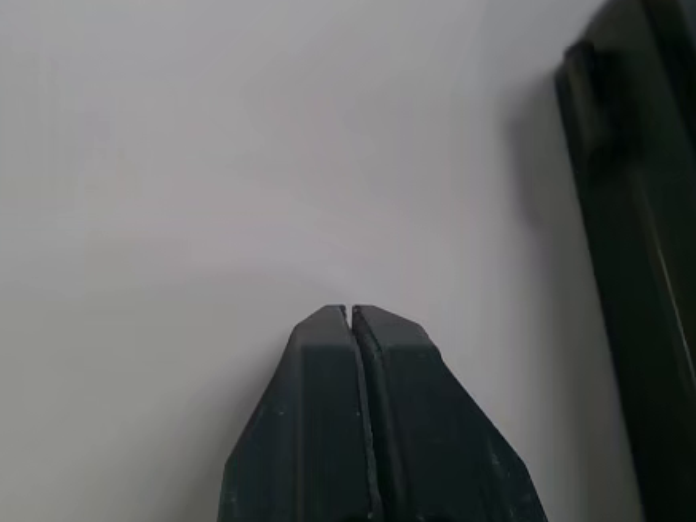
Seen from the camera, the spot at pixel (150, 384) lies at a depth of 9.2 cm.
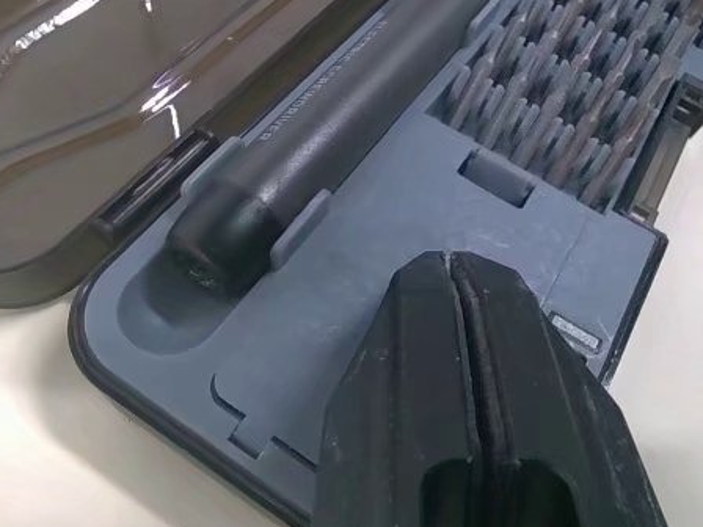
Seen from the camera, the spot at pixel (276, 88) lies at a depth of 13.0 cm.
